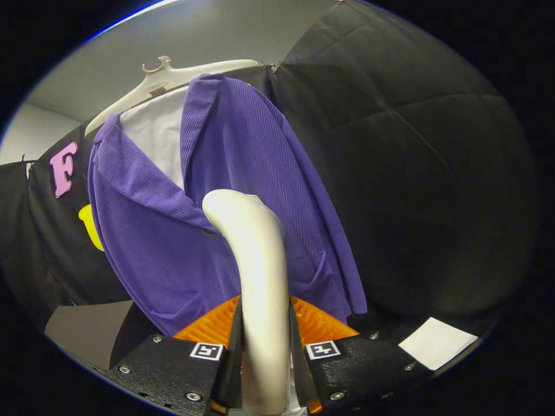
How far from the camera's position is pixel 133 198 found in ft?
0.631

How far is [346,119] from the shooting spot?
63.8cm

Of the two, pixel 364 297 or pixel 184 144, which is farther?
pixel 364 297

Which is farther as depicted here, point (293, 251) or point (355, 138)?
point (355, 138)

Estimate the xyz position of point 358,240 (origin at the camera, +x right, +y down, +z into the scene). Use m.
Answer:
(0.366, 0.160, 0.783)

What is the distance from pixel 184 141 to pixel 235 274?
0.717 ft

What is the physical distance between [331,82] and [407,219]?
67.5 centimetres

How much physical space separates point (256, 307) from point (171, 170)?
0.230 meters

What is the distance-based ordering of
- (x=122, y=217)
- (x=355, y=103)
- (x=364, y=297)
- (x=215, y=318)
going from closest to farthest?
(x=215, y=318) < (x=122, y=217) < (x=364, y=297) < (x=355, y=103)

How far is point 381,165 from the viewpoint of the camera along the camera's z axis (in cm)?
57.7

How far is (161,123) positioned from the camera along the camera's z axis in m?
0.225

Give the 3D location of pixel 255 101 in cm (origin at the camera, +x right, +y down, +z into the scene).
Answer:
(-2.8, -17.5, 23.1)

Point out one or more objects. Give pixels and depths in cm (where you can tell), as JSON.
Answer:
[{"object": "pale steamer", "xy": [255, 254]}, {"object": "purple shirt", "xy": [246, 173], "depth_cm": 23.7}, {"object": "white hanger", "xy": [159, 78]}]

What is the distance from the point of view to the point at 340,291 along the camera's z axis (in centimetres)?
28.6

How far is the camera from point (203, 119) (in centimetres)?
21.6

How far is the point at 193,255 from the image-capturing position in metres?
0.237

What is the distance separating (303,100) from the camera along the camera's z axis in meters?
0.805

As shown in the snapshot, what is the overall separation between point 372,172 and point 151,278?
2.394 feet
